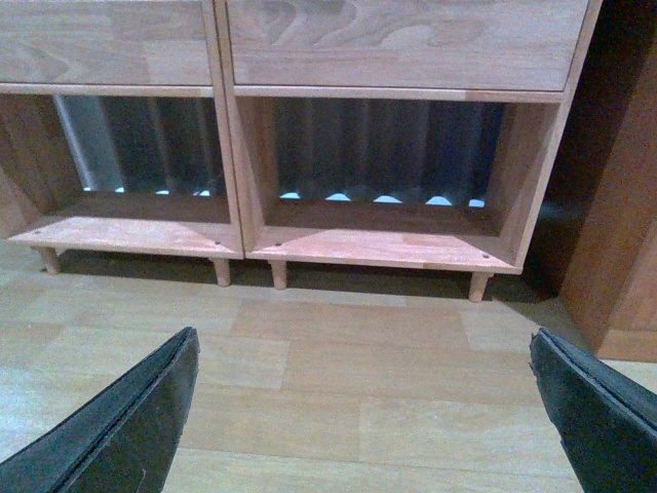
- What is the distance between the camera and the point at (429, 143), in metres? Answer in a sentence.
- Seen from the camera, the point at (429, 143) lies at a depth of 1.047 metres.
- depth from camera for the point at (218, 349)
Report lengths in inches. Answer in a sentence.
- The point at (218, 349) sits 31.7 inches from the camera.
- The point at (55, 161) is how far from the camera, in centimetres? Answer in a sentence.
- The distance from the camera to the point at (55, 161) is 99.3 centimetres.
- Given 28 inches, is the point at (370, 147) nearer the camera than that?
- Nope.
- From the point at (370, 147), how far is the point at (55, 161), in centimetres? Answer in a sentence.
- The estimated distance from the point at (55, 161) to the point at (370, 147) is 78.2 centimetres.
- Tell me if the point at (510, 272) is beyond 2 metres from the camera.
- Nope.
